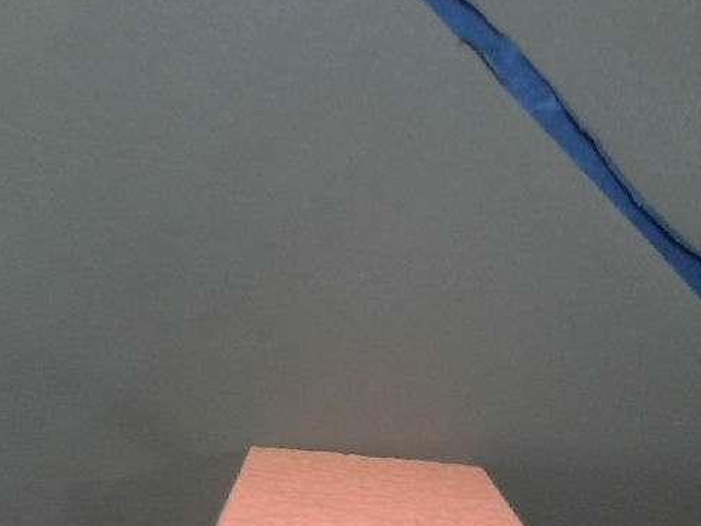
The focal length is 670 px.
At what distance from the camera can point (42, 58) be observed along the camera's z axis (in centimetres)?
17.3

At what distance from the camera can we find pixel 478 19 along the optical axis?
0.177m

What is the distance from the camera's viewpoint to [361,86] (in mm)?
176

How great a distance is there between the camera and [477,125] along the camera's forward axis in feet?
0.579

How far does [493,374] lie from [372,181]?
0.060 m

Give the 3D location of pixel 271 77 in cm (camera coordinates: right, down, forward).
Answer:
(-2.0, -4.8, 17.5)

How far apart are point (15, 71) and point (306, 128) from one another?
7.4 cm

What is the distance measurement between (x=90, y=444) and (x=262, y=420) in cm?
4.4

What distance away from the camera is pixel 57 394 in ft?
0.567

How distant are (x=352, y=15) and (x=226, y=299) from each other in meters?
0.080

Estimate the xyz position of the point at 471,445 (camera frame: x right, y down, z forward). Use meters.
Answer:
(0.032, 0.048, 0.176)

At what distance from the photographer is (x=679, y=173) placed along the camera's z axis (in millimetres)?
178

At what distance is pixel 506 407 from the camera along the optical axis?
0.176 m

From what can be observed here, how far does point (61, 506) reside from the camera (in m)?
0.173

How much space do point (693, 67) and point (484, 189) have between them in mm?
66

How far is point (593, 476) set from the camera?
0.177 meters

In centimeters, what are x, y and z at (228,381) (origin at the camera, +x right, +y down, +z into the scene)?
(-3.1, 3.1, 17.4)

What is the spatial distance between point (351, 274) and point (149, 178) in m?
0.057
